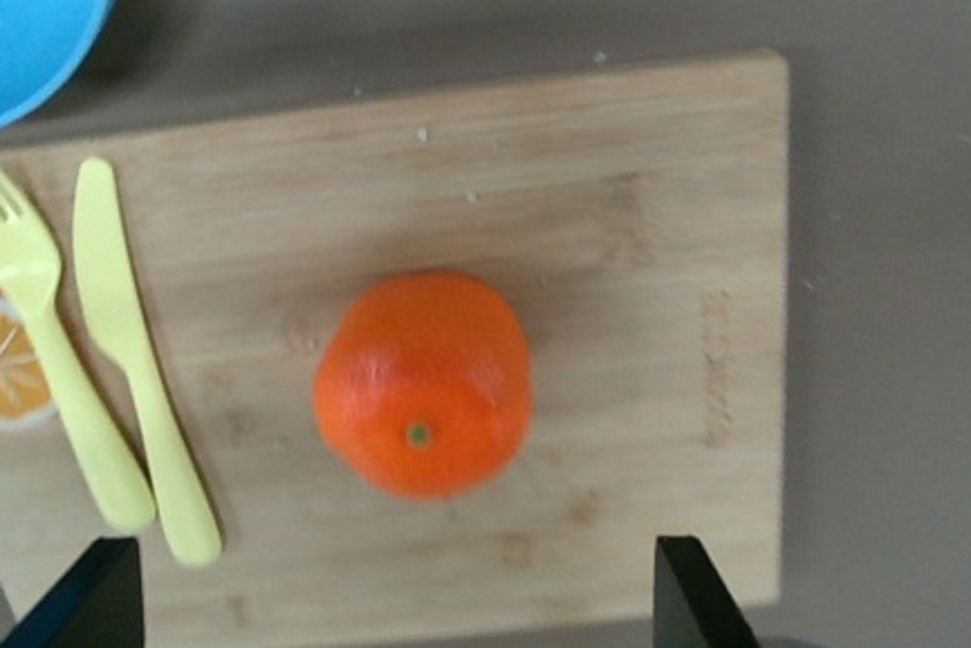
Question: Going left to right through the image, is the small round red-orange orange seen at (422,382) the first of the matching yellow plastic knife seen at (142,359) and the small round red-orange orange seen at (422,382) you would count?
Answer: No

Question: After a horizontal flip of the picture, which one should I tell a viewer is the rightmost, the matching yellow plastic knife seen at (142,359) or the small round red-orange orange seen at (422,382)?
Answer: The matching yellow plastic knife

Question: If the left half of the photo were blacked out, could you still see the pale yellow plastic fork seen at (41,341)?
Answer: No

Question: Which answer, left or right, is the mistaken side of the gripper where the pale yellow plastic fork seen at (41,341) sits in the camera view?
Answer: Right

